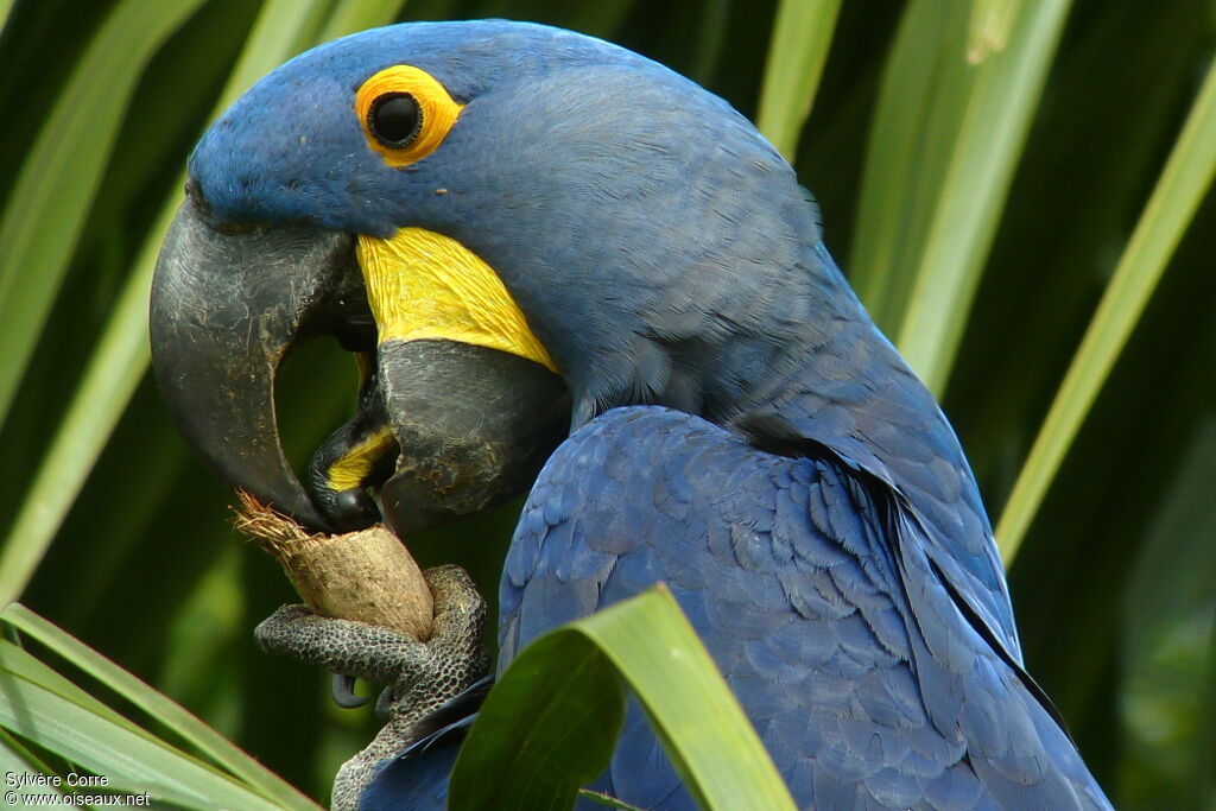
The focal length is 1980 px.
What length does the brown seed husk have in mm? Number only.
Answer: 53
Estimate depth: the brown seed husk. In mm, please. Number only.
Answer: 466
